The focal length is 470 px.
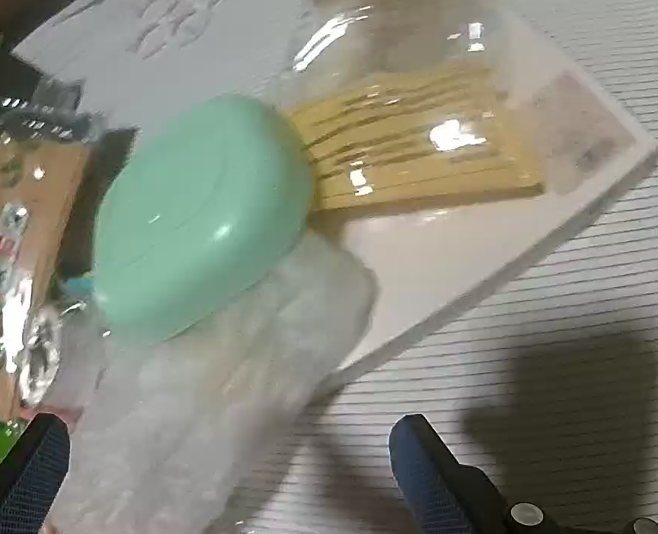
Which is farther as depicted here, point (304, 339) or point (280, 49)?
point (280, 49)

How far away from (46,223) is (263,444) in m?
0.218

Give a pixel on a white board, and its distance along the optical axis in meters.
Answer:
(469, 268), 0.193 meters

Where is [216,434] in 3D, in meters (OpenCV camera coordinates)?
(-0.043, 0.066, 0.173)

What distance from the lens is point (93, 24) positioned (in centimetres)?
43.2

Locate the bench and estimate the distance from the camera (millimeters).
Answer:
(545, 466), 168 millimeters

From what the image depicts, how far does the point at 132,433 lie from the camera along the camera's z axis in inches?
7.03

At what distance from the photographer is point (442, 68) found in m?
0.203

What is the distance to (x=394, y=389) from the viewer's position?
0.661 ft

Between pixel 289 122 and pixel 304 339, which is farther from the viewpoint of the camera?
pixel 289 122

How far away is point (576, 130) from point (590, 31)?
0.082 meters

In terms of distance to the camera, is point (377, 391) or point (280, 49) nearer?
point (377, 391)

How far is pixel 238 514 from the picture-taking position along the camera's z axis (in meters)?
0.204

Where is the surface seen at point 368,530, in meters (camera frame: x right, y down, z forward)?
(0.023, 0.114, 0.183)

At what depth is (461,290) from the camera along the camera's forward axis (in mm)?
192

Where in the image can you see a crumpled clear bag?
(210, 390)

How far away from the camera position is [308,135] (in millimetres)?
221

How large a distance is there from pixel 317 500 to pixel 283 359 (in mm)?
73

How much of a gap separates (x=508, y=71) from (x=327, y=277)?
0.138 m

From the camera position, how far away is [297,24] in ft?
0.977
